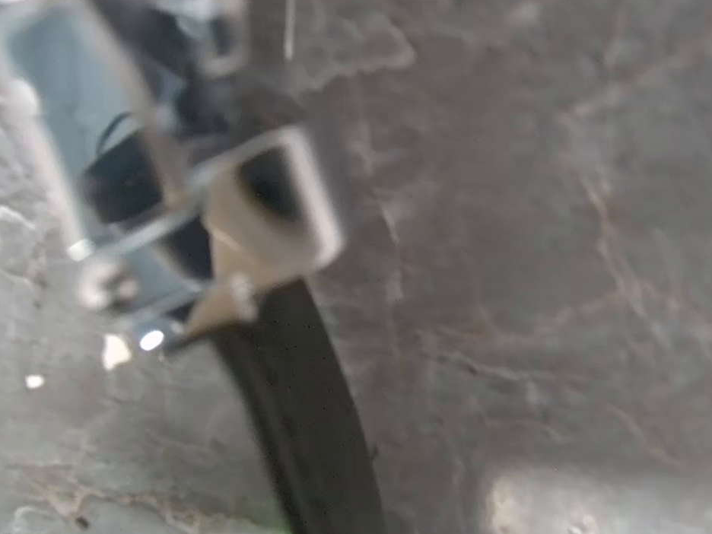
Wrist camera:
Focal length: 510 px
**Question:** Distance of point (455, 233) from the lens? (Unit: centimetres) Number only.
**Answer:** 7.1

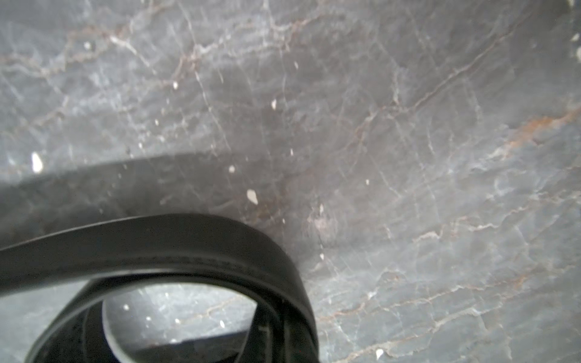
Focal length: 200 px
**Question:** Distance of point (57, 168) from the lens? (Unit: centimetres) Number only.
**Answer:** 8.0

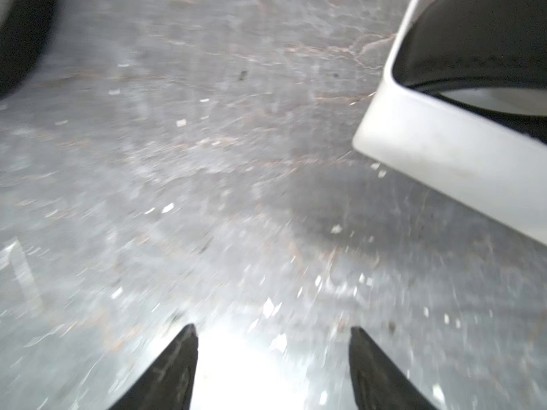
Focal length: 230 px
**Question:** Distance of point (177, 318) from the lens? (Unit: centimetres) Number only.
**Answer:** 18.1

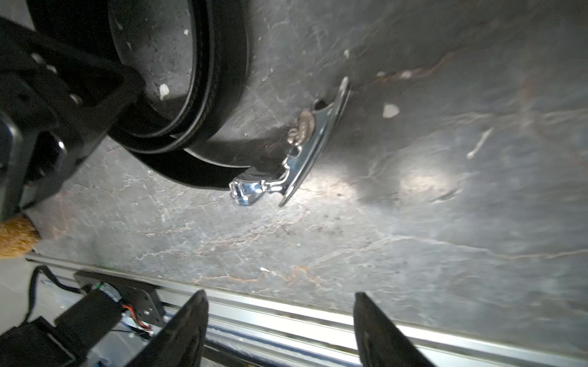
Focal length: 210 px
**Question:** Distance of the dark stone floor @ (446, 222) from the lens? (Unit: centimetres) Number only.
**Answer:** 12.4

